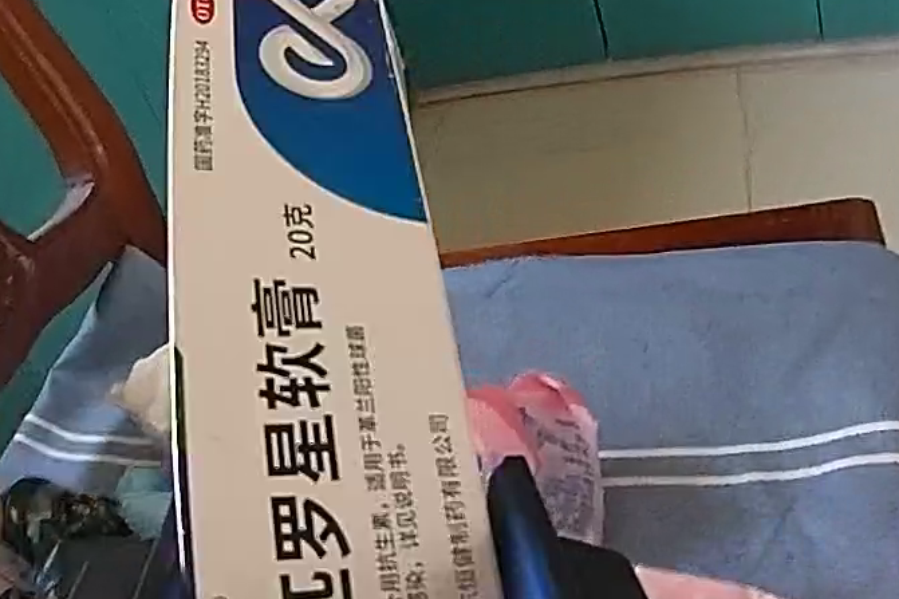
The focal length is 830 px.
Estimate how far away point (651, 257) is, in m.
0.360
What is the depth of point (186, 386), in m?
0.105
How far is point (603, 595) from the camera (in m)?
0.086
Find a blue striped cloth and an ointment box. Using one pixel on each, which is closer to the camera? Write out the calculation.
Blue striped cloth: at (750, 424), depth ≈ 26.9 cm
Ointment box: at (302, 367), depth ≈ 11.0 cm
Comparison: 11.0 < 26.9
Closer to the camera: ointment box
